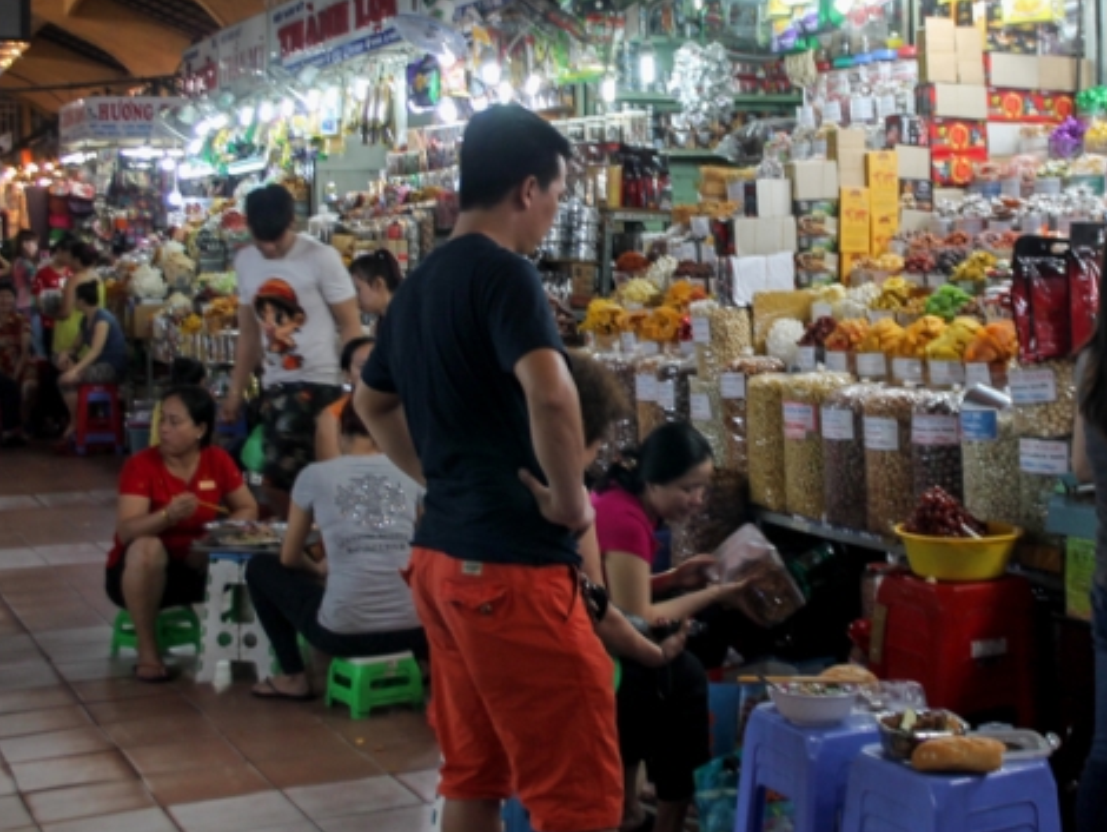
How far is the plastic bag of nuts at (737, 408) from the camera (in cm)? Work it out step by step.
Edge pixels: (759, 355), (723, 467)
Physical size ≈ 38.5 cm
Size in the image = √((759 − 723)² + (467 − 355)²) = 118 px
Focal length ≈ 1580 px
Depth = focal length × physical size ÷ size in the image = 1580 × 38.5 ÷ 118 = 515.5 cm
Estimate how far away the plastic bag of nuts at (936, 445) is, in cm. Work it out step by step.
Edge pixels: (950, 390), (953, 496)
Physical size ≈ 29.0 cm
Size in the image = √((953 − 950)² + (496 − 390)²) = 106 px
Depth = focal length × physical size ÷ size in the image = 1580 × 29.0 ÷ 106 = 432.3 cm
